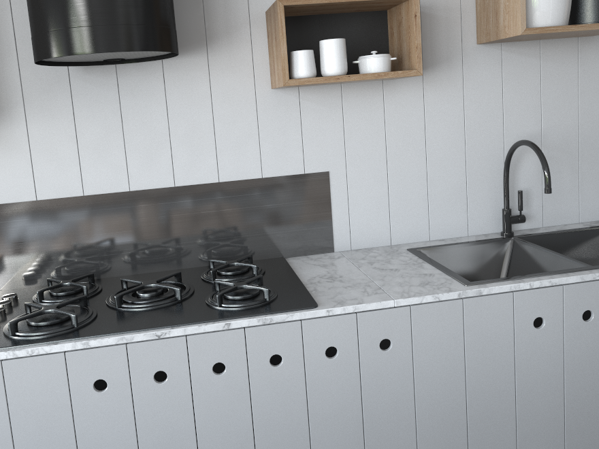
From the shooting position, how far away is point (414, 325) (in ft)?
5.56

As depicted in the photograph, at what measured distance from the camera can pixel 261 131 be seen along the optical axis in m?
2.08

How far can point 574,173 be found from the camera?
2.34 meters

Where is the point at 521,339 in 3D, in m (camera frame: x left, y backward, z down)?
(-0.63, -1.77, 0.33)

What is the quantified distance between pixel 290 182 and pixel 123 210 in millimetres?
588

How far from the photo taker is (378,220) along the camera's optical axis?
223 cm

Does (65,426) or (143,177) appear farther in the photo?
(143,177)

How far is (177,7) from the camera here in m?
1.94

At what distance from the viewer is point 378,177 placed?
2.19m

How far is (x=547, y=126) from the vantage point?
2287mm

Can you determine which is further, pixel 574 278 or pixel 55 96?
pixel 55 96

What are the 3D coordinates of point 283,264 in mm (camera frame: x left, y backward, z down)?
(55, -2073, 138)

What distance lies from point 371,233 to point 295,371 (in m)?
0.74

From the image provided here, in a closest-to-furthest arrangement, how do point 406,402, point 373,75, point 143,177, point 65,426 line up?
point 65,426
point 406,402
point 373,75
point 143,177

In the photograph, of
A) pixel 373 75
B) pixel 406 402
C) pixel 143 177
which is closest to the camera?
pixel 406 402

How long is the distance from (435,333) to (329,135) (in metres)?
0.79

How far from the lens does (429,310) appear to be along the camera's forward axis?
1696mm

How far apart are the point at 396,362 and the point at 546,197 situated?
104 centimetres

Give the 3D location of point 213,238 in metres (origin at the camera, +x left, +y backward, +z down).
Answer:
(0.30, -2.11, 0.05)

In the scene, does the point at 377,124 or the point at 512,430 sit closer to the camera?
the point at 512,430

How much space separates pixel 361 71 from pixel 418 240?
698 millimetres

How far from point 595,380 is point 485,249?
55 centimetres

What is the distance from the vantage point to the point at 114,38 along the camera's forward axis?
5.05 feet
